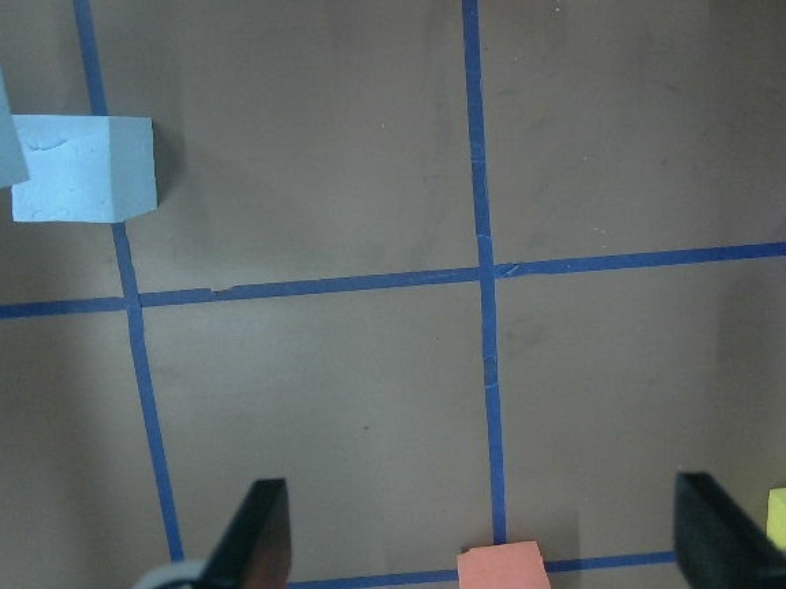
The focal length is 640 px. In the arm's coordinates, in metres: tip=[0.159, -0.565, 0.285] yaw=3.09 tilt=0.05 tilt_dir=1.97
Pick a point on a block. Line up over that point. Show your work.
Block: pixel (92, 164)
Going straight down, the gripper lands at: (439, 281)
Error right in the image ≈ -0.196 m
Error up in the image ≈ 0.084 m
Image right, in the arm's axes = (cos(yaw), sin(yaw)) = (cos(3.09), sin(3.09)) = (-0.999, 0.052)
Image up, in the arm's axes = (-sin(yaw), cos(yaw)) = (-0.052, -0.999)
Move = error right · image right + error up · image up = -0.196 · (-0.999, 0.052) + 0.084 · (-0.052, -0.999) = (0.191, -0.094) m
Target = tip + move = (0.159, -0.565) + (0.191, -0.094) = (0.350, -0.659) m
Distance to move = √(0.191² + (-0.094)²) = 0.213 m
Already lined up (within 0.02 m)? 0.213 ≥ 0.02, so no
